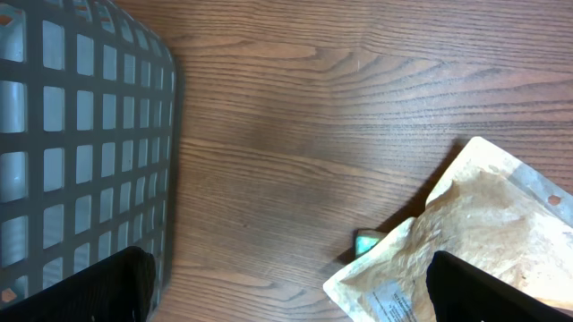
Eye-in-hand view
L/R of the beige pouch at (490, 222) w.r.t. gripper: Right.
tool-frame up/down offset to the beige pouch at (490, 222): 76 mm down.
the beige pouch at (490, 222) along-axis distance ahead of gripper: 120 mm.
